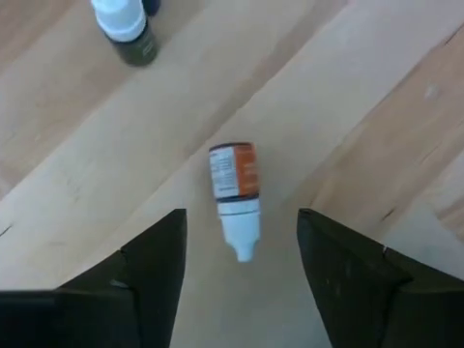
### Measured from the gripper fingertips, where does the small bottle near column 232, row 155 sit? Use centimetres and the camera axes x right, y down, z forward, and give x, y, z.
(-0.5, -2.5, 1.1)

